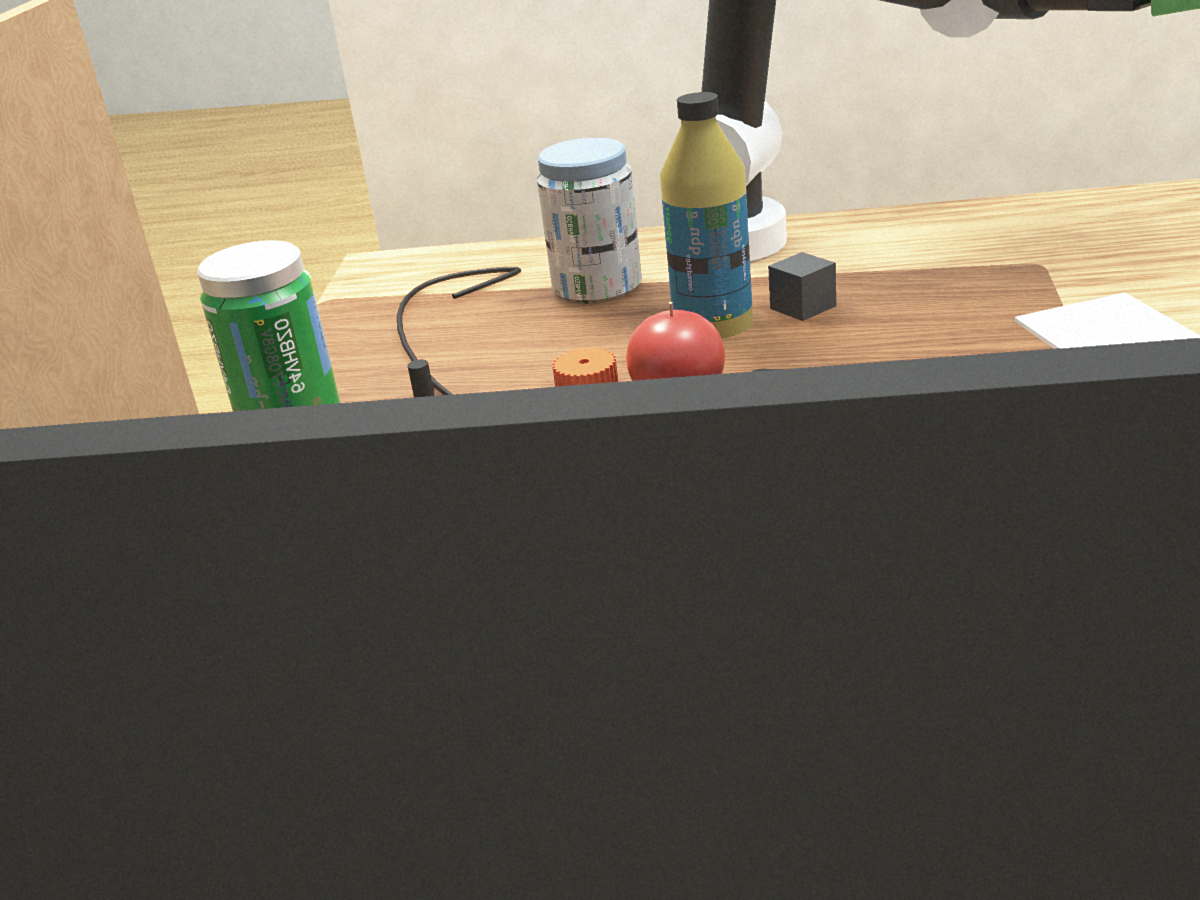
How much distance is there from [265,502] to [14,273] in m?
0.79

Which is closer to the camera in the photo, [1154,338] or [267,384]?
[267,384]

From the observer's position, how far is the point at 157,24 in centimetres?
449.8

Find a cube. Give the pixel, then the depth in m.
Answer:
(802, 286), 0.976 m

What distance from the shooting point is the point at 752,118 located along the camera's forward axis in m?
1.06

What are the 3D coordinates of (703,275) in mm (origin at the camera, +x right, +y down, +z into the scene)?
(79, -133, 953)

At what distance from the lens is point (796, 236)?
1.15 m

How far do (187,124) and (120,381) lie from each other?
11.749 ft

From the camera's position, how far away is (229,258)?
821 mm

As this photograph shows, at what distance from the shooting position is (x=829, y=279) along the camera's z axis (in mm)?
992

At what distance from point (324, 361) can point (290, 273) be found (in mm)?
68

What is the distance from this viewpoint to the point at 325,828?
413mm

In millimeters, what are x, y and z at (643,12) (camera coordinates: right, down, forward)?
(44, -447, 1278)

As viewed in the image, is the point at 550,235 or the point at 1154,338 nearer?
the point at 1154,338

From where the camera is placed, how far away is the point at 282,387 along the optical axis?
82.6cm

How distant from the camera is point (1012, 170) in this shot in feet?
4.40

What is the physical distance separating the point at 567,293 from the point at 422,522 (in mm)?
732

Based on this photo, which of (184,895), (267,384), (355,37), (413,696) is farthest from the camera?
(355,37)
